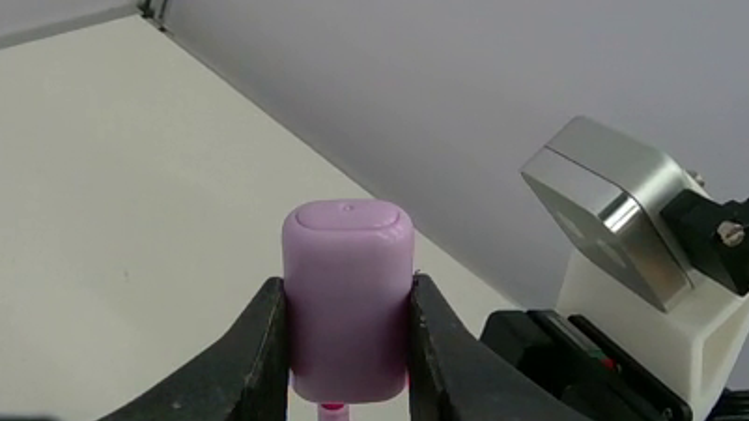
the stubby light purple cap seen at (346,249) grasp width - 2.2cm
